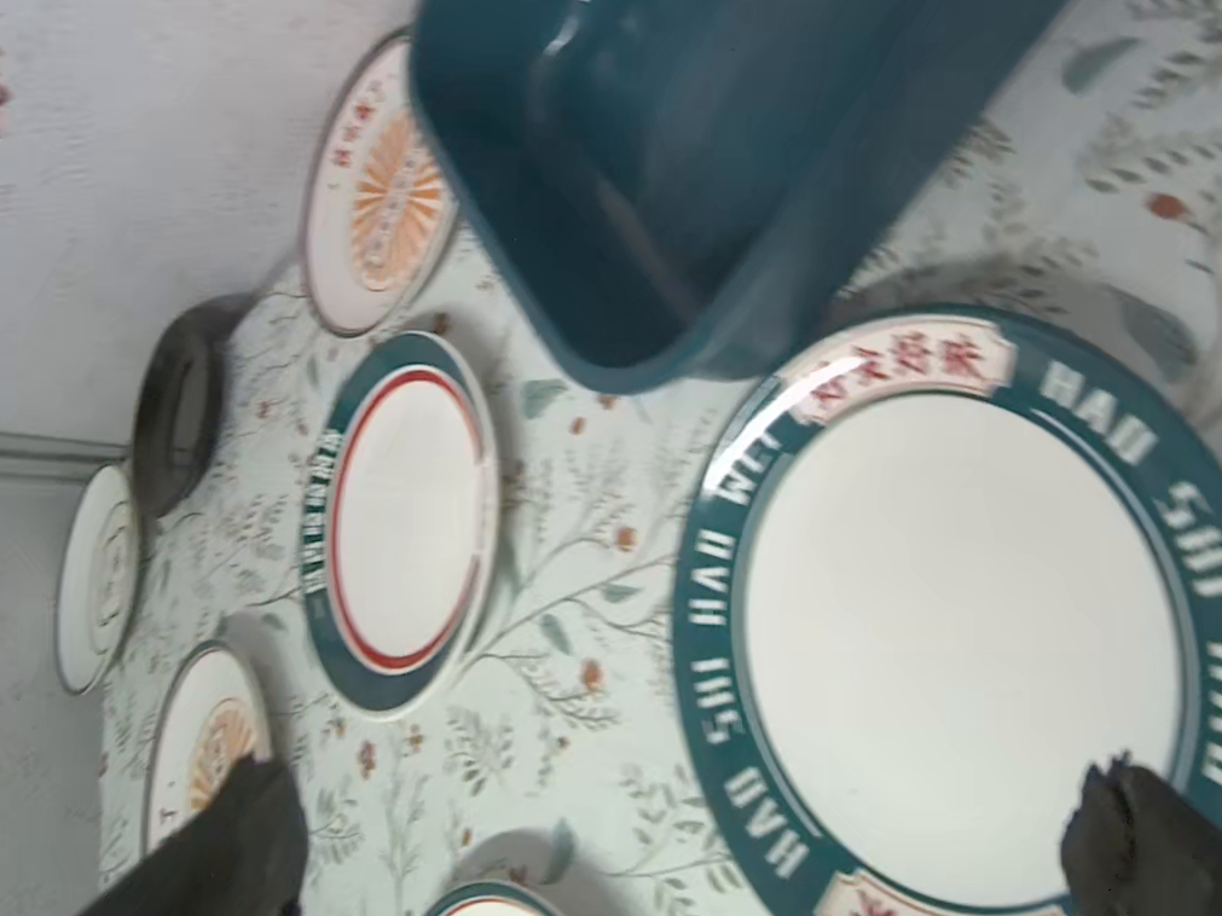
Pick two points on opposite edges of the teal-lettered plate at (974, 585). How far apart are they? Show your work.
True span ~ 17.7 cm
Edges: (755, 888), (1198, 439)
Apparent span = sqrt((1198 - 755)**2 + (888 - 439)**2) = 631 px
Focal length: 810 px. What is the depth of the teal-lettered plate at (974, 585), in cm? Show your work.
Distance = focal length * true span / apparent span = 810 * 17.7 / 631 = 22.7 cm
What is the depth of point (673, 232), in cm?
33.5
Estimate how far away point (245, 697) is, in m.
0.497
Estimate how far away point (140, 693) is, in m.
0.628
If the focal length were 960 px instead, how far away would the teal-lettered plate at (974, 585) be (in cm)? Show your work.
Distance = focal length * true span / apparent span = 960 * 17.7 / 631 = 26.9 cm
